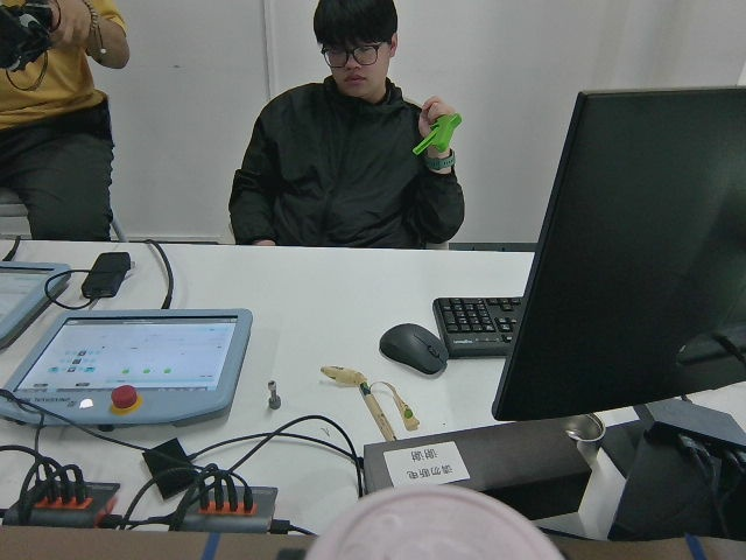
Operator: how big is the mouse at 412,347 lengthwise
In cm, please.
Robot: 10.1cm or so.
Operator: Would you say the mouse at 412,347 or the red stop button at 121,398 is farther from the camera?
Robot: The mouse.
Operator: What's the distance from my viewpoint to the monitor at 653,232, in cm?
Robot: 41.6cm, roughly.
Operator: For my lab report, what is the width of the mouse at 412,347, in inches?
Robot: The mouse at 412,347: about 2.4in.
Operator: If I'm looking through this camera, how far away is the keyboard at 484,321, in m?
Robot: About 0.855m.
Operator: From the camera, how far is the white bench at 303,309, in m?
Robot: Estimated at 0.903m.
